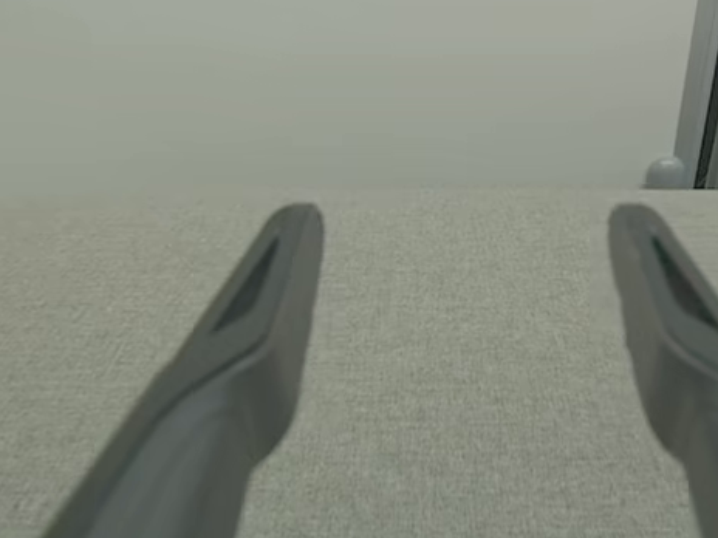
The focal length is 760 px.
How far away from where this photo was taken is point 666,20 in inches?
26.14

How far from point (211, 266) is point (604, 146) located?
1.621ft

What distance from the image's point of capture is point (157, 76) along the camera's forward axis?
750mm

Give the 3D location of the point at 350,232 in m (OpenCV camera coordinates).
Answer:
(-0.004, -0.020, 0.405)

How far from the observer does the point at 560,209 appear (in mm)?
412

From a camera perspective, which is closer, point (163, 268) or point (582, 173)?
point (163, 268)

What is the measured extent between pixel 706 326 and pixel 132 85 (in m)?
0.749

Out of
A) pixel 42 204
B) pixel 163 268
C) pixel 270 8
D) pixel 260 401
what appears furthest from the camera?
pixel 270 8

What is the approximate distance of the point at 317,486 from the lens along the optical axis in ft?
0.853

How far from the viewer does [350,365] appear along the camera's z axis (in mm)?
309

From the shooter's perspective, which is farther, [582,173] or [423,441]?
[582,173]

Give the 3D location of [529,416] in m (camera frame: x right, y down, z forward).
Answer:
(0.061, 0.053, 0.275)

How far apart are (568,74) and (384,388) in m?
0.509

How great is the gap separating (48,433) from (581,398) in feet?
0.625

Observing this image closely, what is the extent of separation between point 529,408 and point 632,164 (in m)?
0.543

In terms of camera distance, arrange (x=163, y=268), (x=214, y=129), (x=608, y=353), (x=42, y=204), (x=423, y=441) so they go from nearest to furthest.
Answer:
(x=423, y=441) < (x=608, y=353) < (x=163, y=268) < (x=42, y=204) < (x=214, y=129)

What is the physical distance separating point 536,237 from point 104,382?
0.209 metres

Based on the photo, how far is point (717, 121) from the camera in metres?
0.744

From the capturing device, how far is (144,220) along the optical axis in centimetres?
44.0

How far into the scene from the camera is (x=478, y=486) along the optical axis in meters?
0.252

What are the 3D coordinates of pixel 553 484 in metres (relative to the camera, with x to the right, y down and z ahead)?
(0.063, 0.070, 0.249)

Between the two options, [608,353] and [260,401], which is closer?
[260,401]

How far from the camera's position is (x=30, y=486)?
0.900ft
